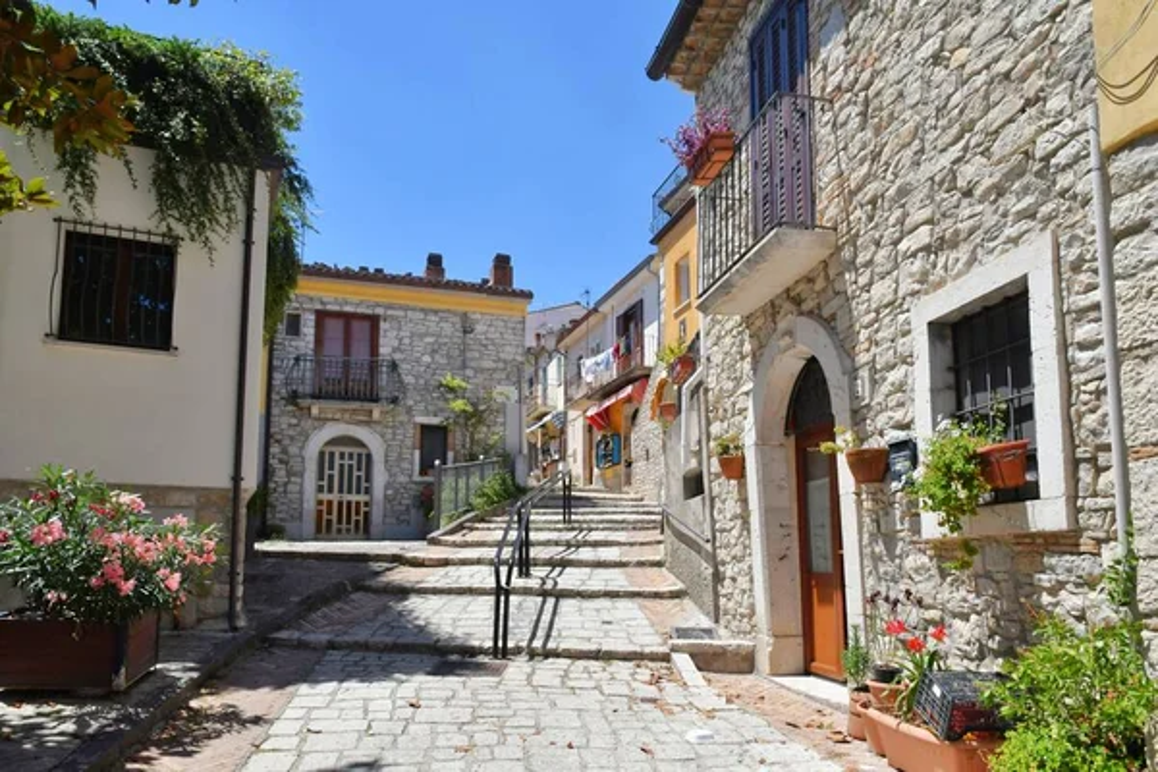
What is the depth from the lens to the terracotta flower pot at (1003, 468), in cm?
450.0
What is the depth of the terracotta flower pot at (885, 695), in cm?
517.6
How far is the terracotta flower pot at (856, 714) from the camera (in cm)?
564.5
